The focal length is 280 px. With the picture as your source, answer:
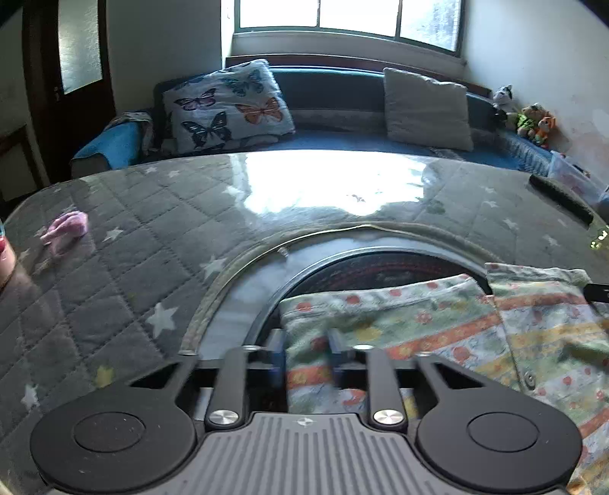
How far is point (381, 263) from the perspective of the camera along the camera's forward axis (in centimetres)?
22.3

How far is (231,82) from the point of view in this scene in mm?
1192

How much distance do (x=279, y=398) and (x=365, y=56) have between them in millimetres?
2538

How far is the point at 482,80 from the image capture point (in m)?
1.699

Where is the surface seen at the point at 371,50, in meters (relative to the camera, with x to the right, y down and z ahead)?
(0.538, -1.811, 1.794)

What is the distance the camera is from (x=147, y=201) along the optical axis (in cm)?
28.4

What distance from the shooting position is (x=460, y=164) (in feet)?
1.341

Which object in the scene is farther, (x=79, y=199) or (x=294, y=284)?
(x=79, y=199)

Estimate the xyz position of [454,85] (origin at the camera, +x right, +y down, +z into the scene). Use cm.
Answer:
(93.6, -115.5, 133.5)

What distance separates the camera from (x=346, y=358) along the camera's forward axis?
105 mm

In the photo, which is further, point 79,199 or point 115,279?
point 79,199

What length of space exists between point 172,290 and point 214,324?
0.155 ft

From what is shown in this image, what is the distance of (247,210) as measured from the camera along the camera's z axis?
0.886 ft

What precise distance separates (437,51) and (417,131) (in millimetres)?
1313

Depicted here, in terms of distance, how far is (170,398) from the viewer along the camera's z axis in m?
0.064

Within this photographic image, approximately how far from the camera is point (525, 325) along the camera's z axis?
171mm

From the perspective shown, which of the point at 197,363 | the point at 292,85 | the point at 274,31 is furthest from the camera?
the point at 274,31

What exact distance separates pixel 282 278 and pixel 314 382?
0.089 m

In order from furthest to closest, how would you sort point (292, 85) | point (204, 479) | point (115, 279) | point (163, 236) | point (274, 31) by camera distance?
point (274, 31), point (292, 85), point (163, 236), point (115, 279), point (204, 479)

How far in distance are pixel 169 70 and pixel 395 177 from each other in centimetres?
173.7

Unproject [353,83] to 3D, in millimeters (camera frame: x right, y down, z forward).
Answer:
(273, -1087, 1396)

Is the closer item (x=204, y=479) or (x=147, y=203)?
(x=204, y=479)

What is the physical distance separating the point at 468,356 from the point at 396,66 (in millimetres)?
2395
